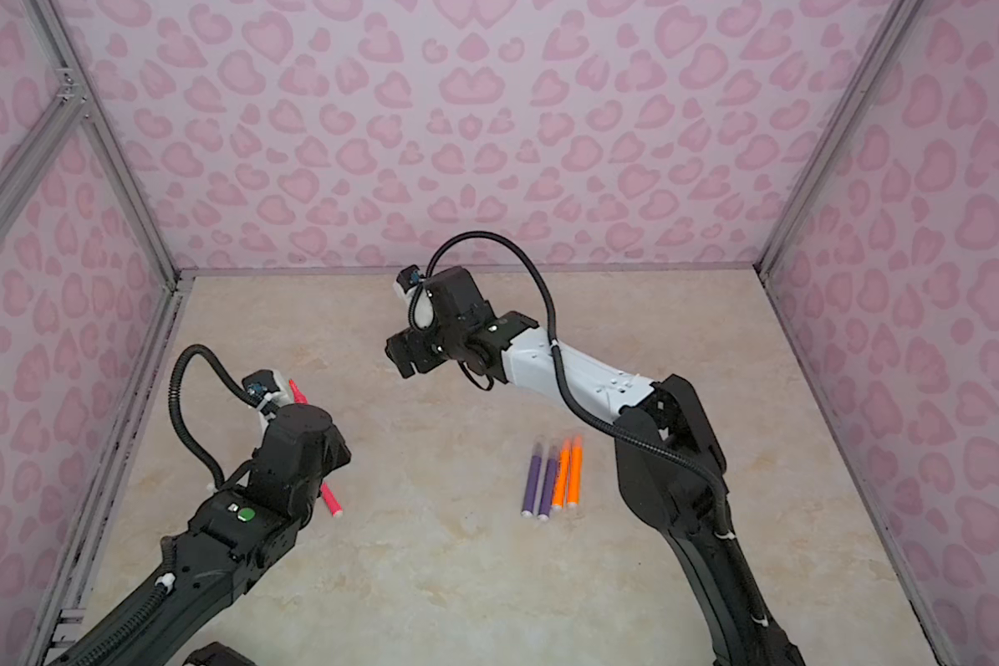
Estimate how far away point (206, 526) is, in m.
0.565
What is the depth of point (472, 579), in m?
0.859
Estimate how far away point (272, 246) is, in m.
1.225
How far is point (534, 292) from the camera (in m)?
0.787
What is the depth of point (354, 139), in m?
1.053
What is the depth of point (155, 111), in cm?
100.3
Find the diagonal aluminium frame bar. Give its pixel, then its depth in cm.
(56, 126), 87.1 cm
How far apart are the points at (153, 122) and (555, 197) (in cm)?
69.5
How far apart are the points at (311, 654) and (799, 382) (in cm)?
88.9
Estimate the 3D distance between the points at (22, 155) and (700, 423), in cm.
89.2
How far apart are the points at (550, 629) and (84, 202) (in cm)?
94.7
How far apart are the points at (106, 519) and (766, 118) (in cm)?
121.6
